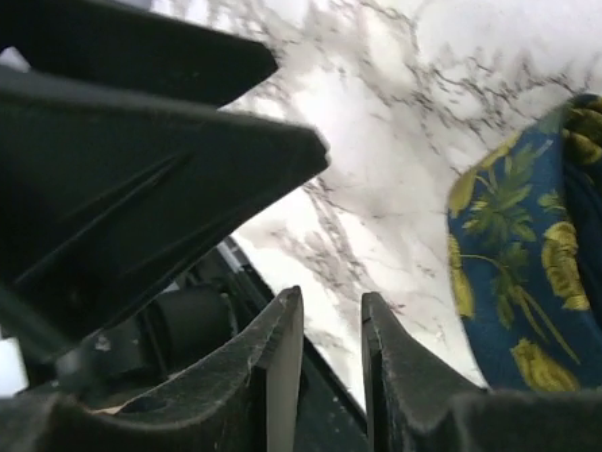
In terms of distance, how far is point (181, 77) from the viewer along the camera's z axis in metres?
0.203

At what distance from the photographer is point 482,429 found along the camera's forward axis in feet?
0.103

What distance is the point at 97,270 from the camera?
0.459ft

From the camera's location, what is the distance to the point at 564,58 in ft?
0.658

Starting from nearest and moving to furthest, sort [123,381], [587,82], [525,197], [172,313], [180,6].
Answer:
[525,197]
[587,82]
[123,381]
[172,313]
[180,6]

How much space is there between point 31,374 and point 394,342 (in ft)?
0.998

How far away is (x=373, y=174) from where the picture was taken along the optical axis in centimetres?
29.5

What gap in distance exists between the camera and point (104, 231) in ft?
0.436

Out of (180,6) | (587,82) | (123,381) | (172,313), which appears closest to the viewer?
(587,82)

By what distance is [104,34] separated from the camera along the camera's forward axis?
18.9 centimetres

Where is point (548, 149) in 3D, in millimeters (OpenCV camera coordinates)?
(75, -23, 153)

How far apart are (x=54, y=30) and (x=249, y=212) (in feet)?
0.334

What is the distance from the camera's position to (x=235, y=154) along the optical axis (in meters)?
0.133

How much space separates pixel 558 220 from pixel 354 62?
18.2cm

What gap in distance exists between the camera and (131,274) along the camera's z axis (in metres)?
0.142

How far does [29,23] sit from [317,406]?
0.285 m

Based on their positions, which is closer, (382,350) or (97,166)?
(382,350)

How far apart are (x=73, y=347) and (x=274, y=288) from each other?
0.857 feet

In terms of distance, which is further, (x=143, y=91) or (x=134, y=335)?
(x=134, y=335)

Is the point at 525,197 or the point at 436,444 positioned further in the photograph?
the point at 525,197

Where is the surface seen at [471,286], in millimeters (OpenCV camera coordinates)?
(57, 20, 173)

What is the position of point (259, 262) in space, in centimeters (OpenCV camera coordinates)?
(-3.0, 2.7, 40.1)

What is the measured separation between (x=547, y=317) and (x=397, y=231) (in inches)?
5.56
